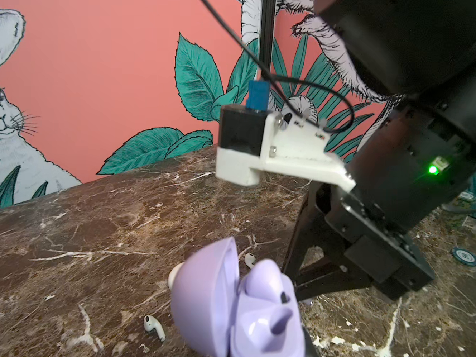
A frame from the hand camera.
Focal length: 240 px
- Sweeping your eyes left to right across the picture, which one do you see second, the lilac earbud at <263, 279> or the white earbud at <150, 324>?
- The lilac earbud.
- If the arm swaps the places of the white earbud at <150, 324> and the lilac earbud at <263, 279>, which way does the white earbud at <150, 324> travel in the image, right or left?
- Right.
- Which wording, closer to or farther from, turns 'the white earbud at <150, 324> is ___ the lens than the lid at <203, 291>' into an incorrect statement?
- Closer to.
